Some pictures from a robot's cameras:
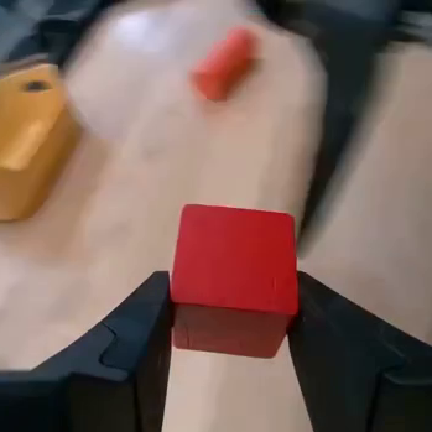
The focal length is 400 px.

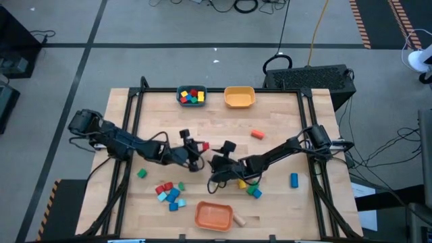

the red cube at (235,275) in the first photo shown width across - 2.9 cm.
